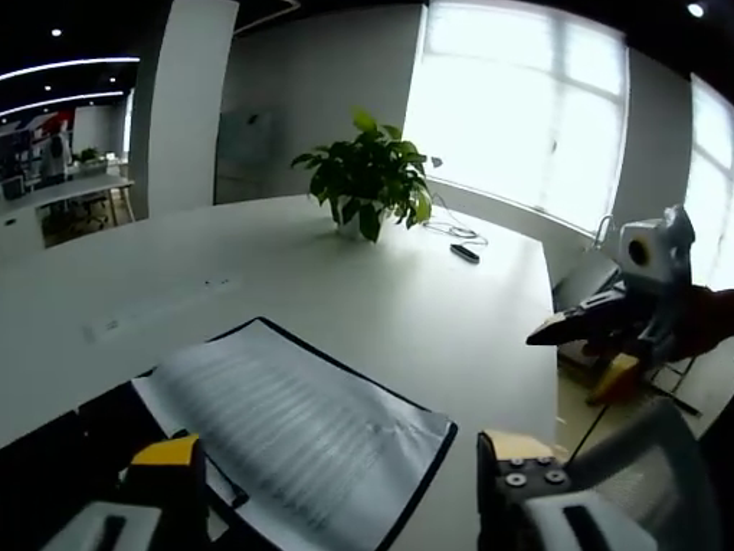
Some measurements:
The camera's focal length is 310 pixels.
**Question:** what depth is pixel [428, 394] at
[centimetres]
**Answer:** 35.1 cm.

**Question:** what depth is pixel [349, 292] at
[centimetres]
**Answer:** 56.7 cm.

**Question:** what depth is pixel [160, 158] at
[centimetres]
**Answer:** 205.6 cm.

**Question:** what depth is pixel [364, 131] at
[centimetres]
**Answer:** 79.5 cm.

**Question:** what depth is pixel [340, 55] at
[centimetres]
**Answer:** 236.7 cm.

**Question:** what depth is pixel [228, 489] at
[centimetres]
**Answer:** 18.1 cm.

